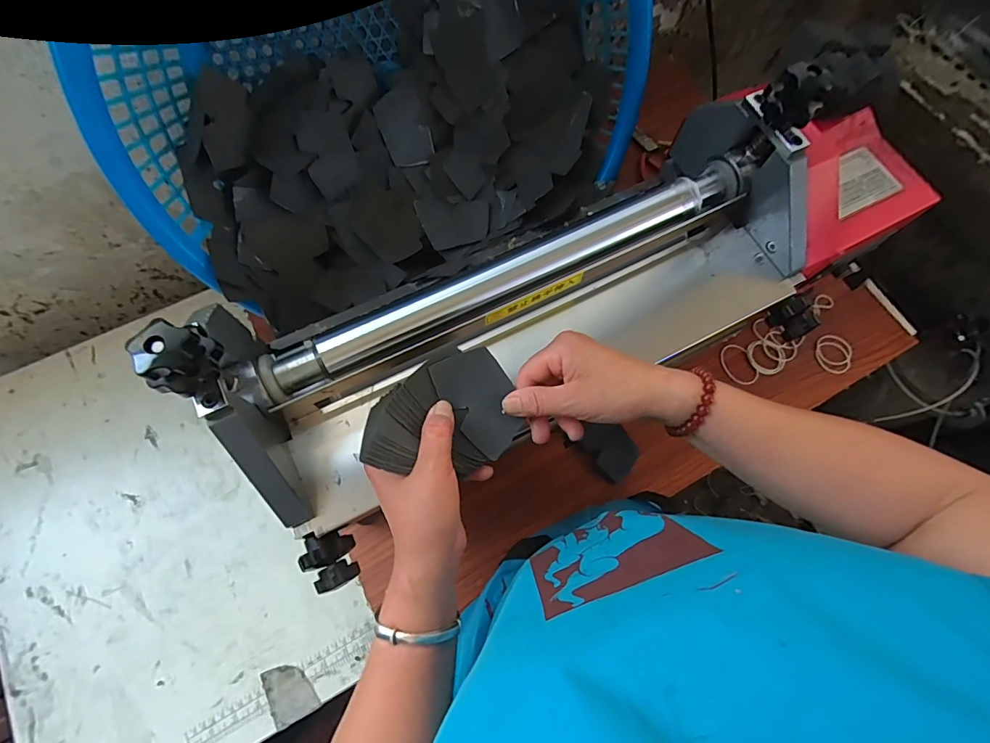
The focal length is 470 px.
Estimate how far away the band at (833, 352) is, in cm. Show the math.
Edges: (833, 334), (834, 374)
Real span: about 5.6 cm
Span in the image = sqrt((834 - 833)^2 + (374 - 334)^2) = 40 px
Distance from the camera = focal length * real span / span in the image = 470 * 5.6 / 40 = 65.8 cm
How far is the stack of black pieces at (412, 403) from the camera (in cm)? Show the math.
Edges: (364, 428), (525, 427)
Real span: about 12.0 cm
Span in the image = sqrt((525 - 364)^2 + (428 - 427)^2) = 161 px
Distance from the camera = focal length * real span / span in the image = 470 * 12.0 / 161 = 35.0 cm
